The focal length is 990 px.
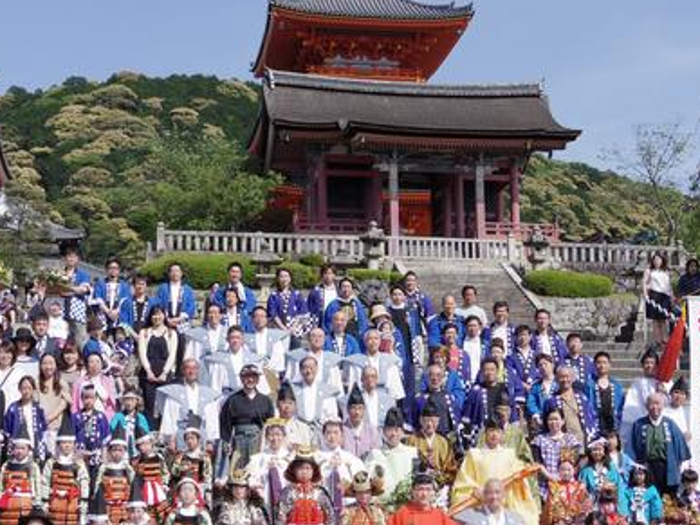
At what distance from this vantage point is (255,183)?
90.5 feet

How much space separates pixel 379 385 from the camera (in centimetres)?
909

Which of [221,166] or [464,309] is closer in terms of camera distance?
[464,309]

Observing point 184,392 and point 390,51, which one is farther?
point 390,51

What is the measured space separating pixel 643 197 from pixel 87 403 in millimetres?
36747

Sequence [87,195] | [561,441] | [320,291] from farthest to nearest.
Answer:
[87,195]
[320,291]
[561,441]

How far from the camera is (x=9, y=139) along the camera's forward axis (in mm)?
59829

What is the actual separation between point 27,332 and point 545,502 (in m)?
4.68

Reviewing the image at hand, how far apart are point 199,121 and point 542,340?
60609mm

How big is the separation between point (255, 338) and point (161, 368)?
1001 mm

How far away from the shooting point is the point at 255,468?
735cm

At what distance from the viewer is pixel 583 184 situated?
6884cm

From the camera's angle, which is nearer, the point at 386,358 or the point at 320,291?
the point at 386,358

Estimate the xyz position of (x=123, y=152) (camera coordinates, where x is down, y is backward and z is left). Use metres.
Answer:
(-6.62, -58.72, 13.61)

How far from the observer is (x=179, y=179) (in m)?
31.0

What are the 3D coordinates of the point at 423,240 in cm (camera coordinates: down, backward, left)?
(-52, -2391, -175)

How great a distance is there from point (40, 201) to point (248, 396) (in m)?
39.0

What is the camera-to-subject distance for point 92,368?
8294 millimetres

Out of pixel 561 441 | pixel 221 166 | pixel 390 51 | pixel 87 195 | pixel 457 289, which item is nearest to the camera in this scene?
pixel 561 441

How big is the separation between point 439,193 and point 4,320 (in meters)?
21.4

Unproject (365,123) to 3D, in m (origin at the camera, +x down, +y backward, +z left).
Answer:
(-3.76, -26.83, -0.41)

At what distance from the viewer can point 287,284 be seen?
1092 cm

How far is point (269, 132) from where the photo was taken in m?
28.6
